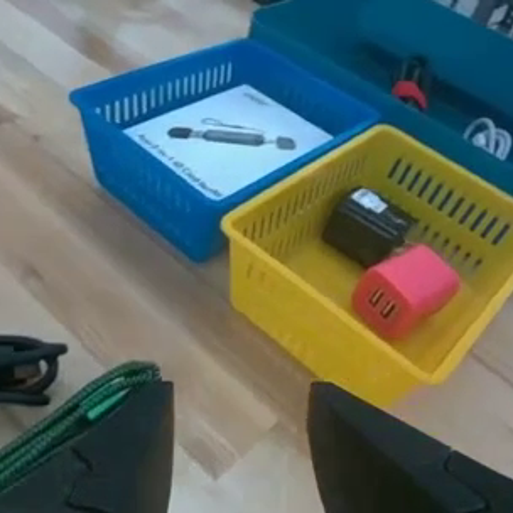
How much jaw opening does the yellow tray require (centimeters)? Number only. 11.4
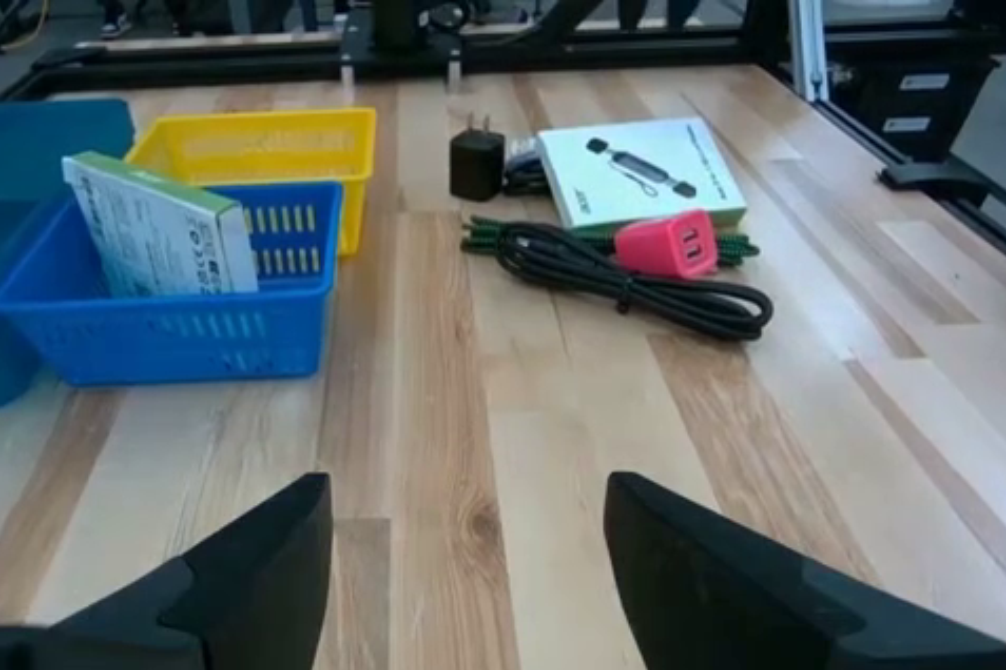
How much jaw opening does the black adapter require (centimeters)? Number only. 3.6
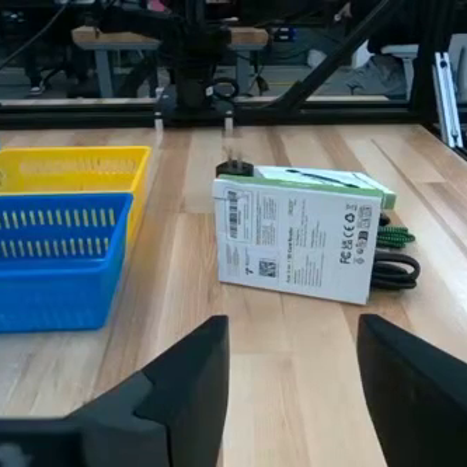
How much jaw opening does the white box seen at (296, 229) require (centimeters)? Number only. 11.6
